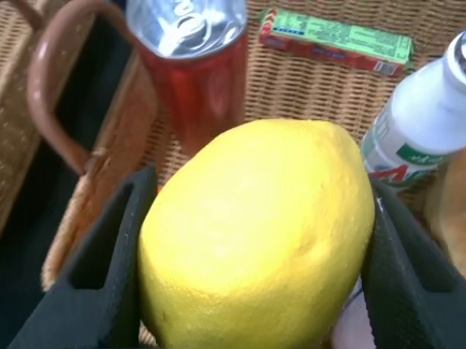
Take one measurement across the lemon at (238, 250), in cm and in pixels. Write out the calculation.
True size ≈ 6.0 cm
Endpoints: (140, 250), (365, 250)
Size in the image = 365 − 140 = 225 px
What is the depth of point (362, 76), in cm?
31.1
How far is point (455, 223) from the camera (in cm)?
23.5
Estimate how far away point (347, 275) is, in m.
0.088
